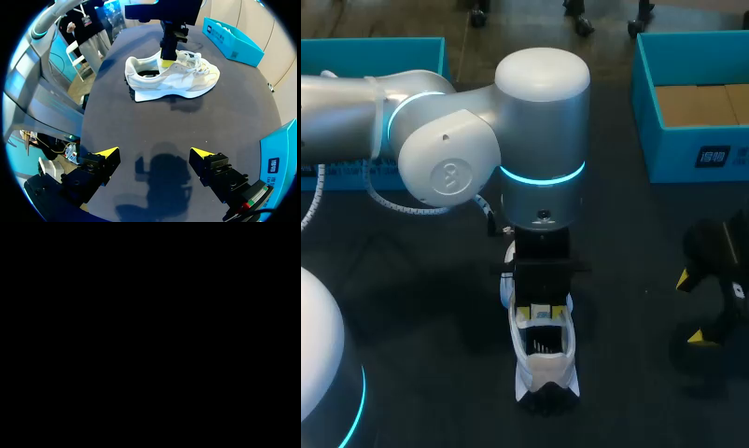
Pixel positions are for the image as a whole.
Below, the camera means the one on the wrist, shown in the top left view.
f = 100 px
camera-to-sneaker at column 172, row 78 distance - 21.4 cm.
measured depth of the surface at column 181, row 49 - 37.2 cm.
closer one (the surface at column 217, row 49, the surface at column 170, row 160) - The surface at column 170, row 160.
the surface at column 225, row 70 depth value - 30.8 cm.
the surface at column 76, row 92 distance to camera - 144.8 cm.
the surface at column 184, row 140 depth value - 23.2 cm.
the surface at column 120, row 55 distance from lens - 40.7 cm.
